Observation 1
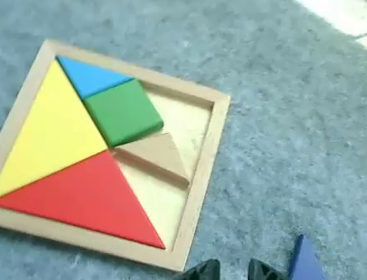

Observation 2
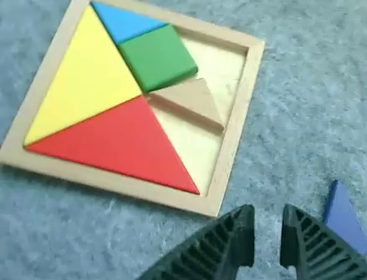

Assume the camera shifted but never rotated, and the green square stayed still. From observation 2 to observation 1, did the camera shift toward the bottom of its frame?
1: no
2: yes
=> 1: no
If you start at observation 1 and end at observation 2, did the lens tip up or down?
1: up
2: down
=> 2: down
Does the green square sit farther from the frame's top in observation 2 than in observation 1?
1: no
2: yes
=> 1: no
